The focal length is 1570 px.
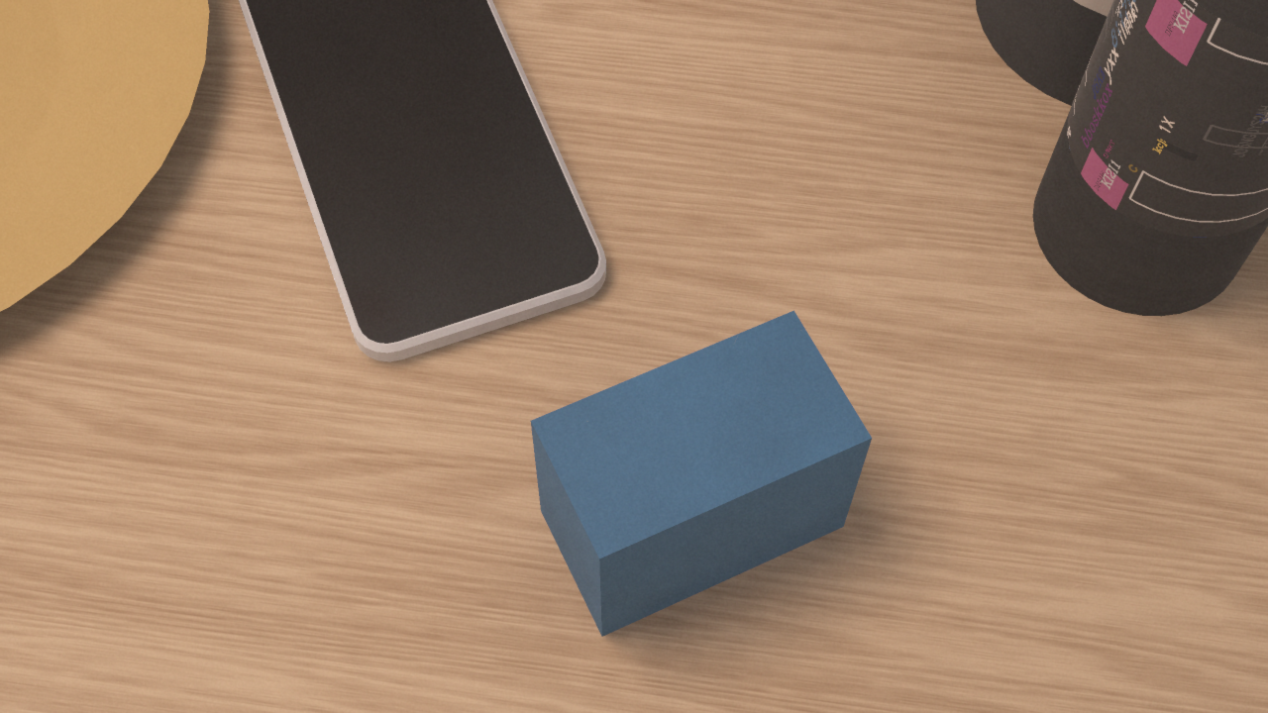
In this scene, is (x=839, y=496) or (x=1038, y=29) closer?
(x=839, y=496)

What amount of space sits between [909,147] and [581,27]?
108 mm

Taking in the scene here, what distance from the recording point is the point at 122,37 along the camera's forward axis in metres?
0.47

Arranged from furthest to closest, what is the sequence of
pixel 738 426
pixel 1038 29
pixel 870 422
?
pixel 1038 29 → pixel 870 422 → pixel 738 426

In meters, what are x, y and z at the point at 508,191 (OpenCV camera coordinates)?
(-0.035, -0.047, 0.444)

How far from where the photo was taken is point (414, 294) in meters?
0.43

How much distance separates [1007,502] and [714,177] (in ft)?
0.41

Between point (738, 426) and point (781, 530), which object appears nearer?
point (738, 426)

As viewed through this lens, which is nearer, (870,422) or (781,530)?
(781,530)

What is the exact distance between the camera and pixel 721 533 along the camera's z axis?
36.5 centimetres

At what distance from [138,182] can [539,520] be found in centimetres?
14.8

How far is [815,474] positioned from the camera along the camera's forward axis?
361 mm

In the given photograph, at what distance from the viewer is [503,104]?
0.46 meters

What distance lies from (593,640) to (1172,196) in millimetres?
181

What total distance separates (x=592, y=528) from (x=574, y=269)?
0.10 m

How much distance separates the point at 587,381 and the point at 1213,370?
170 millimetres

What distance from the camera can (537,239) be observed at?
1.430 ft

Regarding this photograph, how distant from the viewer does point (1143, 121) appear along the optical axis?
1.231 ft

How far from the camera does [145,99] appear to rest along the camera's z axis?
45.2 cm

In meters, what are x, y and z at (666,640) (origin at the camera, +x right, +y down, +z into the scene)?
(0.008, 0.070, 0.389)

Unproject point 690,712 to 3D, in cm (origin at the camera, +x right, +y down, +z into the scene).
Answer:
(1.4, 8.6, 38.0)

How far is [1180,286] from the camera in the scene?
421mm

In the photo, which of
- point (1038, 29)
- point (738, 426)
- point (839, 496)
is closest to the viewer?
point (738, 426)
